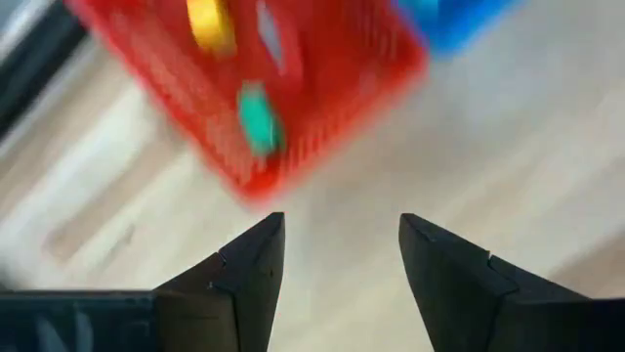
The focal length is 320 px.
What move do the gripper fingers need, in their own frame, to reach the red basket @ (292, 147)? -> left 2.5 cm / up 0.6 cm / forward 10.0 cm
